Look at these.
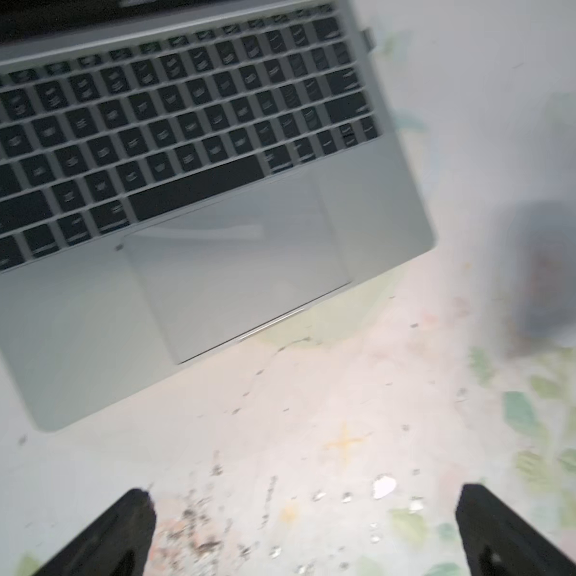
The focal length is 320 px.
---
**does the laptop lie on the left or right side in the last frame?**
left

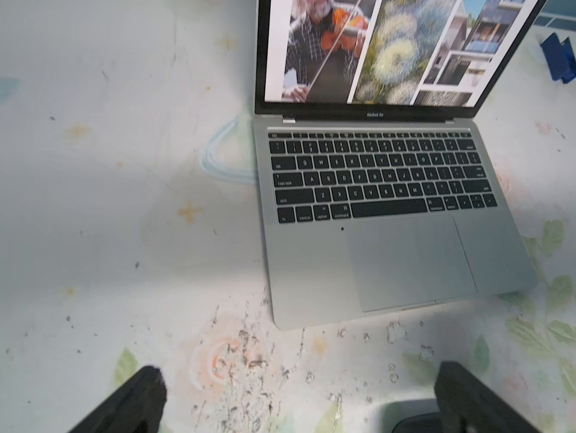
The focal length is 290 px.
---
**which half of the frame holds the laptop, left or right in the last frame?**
right

